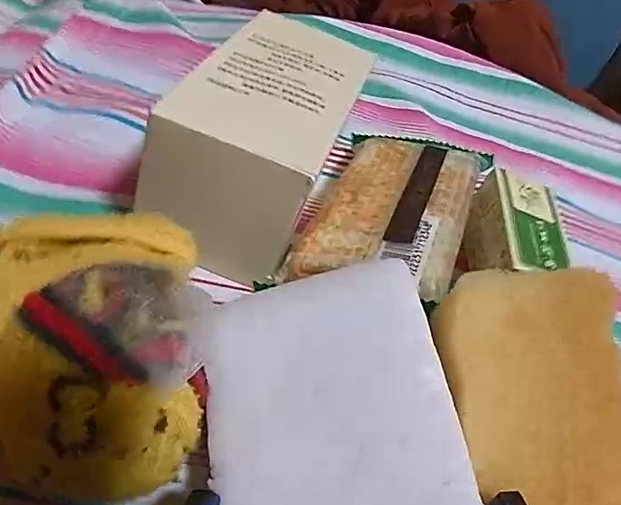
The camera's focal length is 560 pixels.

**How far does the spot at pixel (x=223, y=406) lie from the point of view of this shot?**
11.8 cm.

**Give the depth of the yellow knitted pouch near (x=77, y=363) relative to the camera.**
8.6 cm.

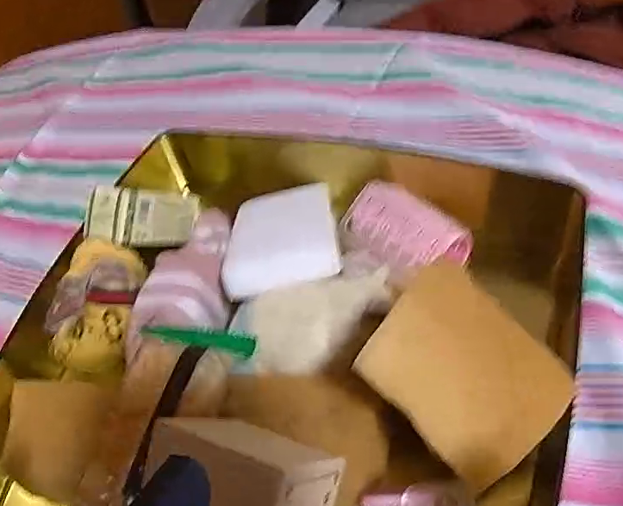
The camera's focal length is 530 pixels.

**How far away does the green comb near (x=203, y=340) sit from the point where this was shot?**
22.5 cm.

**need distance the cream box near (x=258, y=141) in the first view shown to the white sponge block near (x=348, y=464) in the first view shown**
8.6 cm.

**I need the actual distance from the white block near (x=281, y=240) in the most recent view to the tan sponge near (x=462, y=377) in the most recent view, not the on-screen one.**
12.7 cm.

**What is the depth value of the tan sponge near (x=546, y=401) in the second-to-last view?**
11.9 cm.

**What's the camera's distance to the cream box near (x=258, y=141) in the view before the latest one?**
14.7 cm.

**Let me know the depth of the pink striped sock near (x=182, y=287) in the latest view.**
25.4 cm.

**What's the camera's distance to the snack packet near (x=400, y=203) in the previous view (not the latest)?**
18.8 cm.

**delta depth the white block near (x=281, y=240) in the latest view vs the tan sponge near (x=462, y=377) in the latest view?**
9.8 cm.

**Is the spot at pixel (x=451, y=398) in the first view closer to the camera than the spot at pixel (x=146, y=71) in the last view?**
Yep.

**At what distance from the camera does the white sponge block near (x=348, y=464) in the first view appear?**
10.4 cm.

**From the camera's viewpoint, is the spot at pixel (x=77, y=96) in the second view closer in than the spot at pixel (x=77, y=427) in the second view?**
Nope.

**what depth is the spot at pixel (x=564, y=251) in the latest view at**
25.7 cm.

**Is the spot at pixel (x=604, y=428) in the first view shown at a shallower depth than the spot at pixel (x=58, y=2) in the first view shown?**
Yep.

